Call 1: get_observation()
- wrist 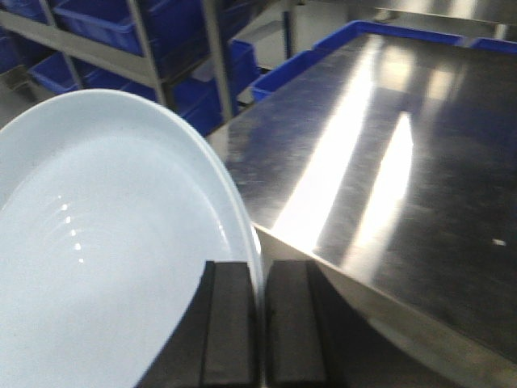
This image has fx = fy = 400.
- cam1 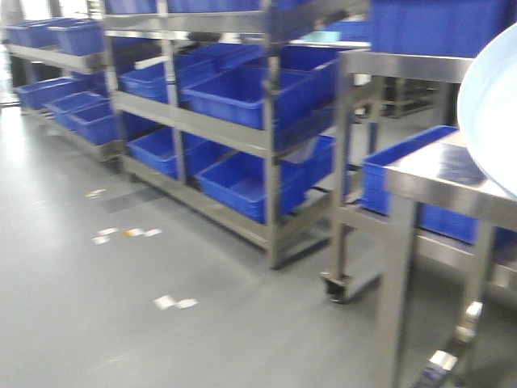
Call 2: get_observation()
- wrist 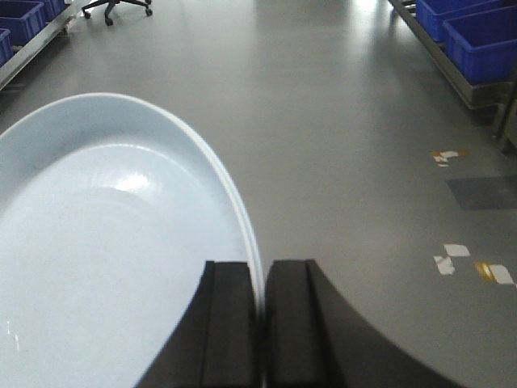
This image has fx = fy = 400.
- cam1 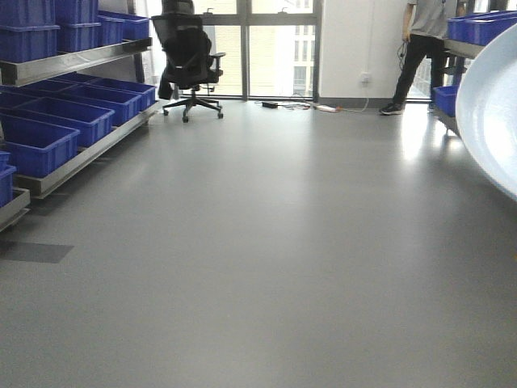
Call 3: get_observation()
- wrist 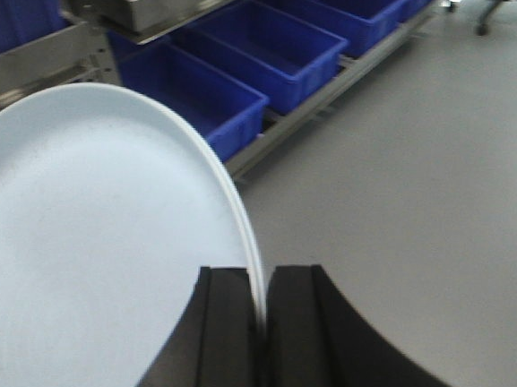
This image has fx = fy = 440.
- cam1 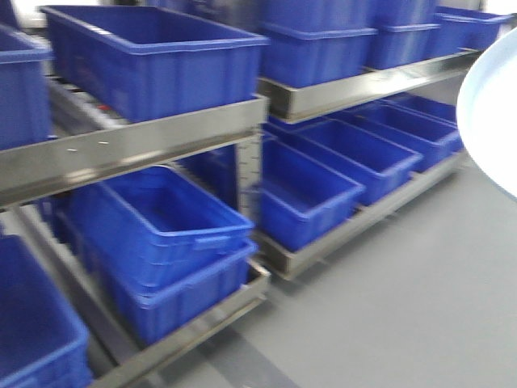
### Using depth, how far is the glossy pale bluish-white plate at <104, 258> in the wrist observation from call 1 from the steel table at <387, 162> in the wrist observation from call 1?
0.418 metres

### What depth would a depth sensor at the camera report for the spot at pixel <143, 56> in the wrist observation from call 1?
1.351 metres

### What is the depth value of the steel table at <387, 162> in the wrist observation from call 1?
0.518 metres

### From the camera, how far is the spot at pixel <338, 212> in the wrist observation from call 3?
1.500 metres

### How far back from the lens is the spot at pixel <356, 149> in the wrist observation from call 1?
0.547 metres

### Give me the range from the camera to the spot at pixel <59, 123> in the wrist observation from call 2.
0.181 metres

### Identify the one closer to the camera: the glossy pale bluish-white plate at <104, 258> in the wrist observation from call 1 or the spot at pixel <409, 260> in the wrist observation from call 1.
The glossy pale bluish-white plate at <104, 258> in the wrist observation from call 1

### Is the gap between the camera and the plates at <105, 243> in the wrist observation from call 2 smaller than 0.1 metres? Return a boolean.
False

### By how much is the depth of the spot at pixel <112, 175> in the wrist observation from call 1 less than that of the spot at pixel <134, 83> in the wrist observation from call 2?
2.321 metres

